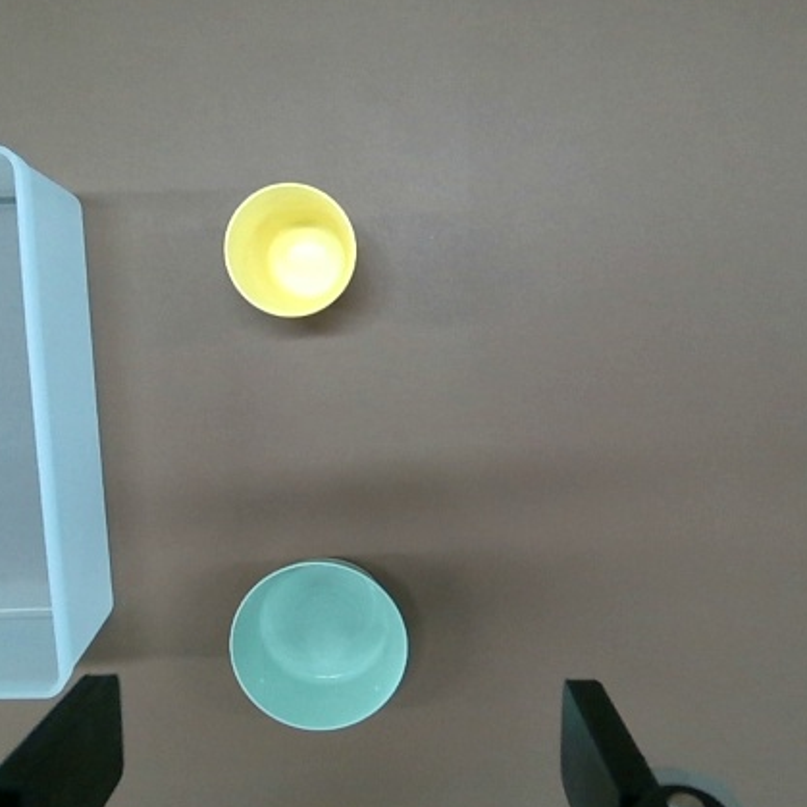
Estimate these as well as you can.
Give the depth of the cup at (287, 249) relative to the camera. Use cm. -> 50.4 cm
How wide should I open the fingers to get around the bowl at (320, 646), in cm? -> 12.3 cm
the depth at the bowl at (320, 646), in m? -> 0.550 m
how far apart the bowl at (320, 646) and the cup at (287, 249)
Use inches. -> 11.3 in
